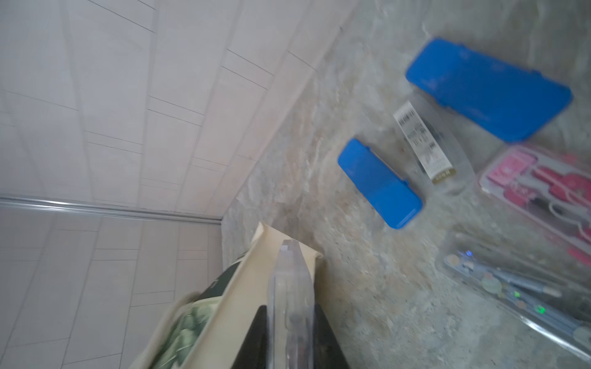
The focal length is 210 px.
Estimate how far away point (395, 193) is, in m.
0.284
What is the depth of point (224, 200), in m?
0.831
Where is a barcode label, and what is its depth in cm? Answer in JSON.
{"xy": [434, 160], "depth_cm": 25.4}
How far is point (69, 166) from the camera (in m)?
0.614
